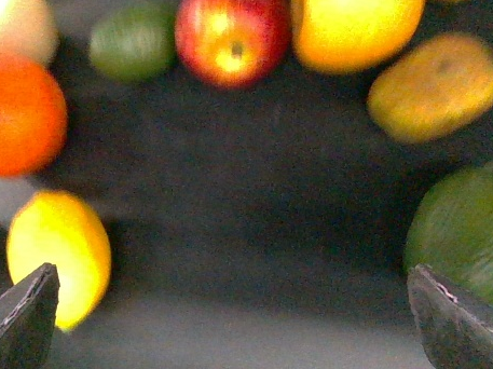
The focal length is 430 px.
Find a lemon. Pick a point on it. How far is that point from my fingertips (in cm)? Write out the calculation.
Where the fingertips would meet: at (229, 281), depth ≈ 10.0 cm
Lemon: at (57, 230), depth ≈ 26.1 cm
Forward = object depth − fingertip depth = 26.1 − 10.0 = 16.1 cm
Right of the fingertips ≈ -9.2 cm
Down from the fingertips ≈ 0.5 cm
Straight-line distance = √(forward² + right² + down²) = √(16.1² + (-9.2)² + 0.5²) = 18.5 cm
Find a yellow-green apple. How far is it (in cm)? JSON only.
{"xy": [2, 12], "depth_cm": 33.4}
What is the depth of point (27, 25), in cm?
34.2
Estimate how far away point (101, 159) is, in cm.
33.0
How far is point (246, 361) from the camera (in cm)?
25.3
